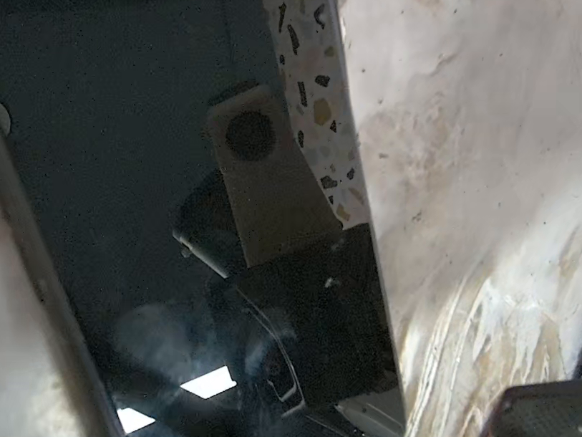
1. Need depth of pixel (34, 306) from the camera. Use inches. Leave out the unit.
3.0
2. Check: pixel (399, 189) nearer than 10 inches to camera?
Yes.
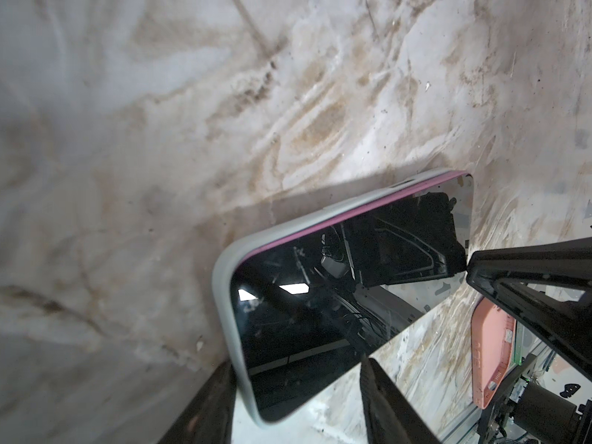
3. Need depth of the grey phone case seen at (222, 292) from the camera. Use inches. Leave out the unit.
3.0
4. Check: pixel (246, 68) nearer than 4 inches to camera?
Yes.
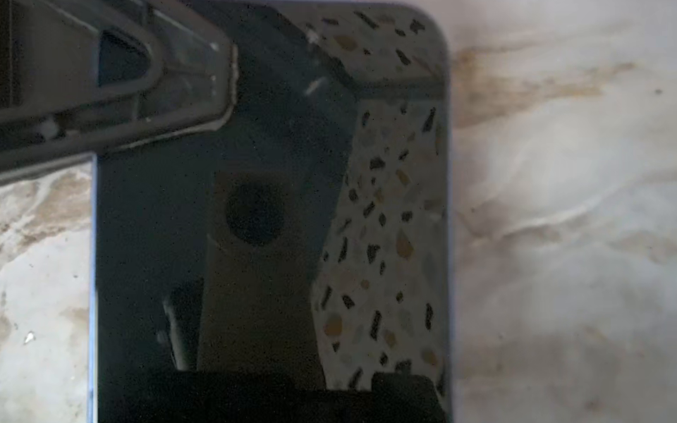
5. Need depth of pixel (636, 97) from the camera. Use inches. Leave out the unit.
4.5
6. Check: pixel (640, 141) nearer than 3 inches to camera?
No.
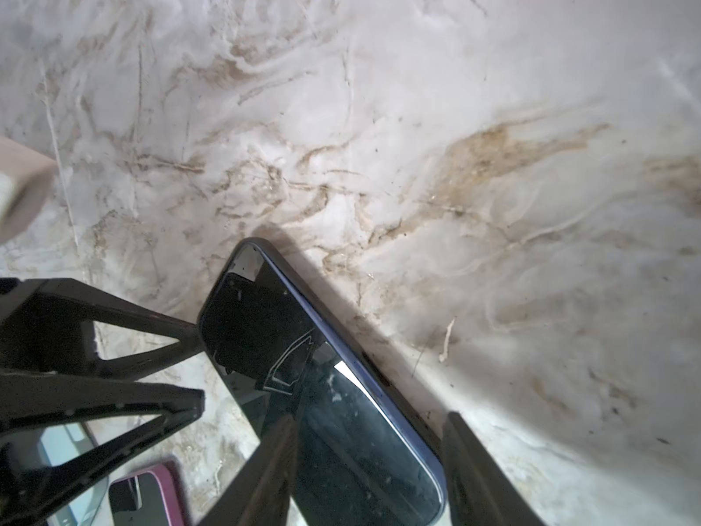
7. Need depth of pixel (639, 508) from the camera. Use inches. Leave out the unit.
3.7
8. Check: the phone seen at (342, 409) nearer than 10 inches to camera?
Yes.
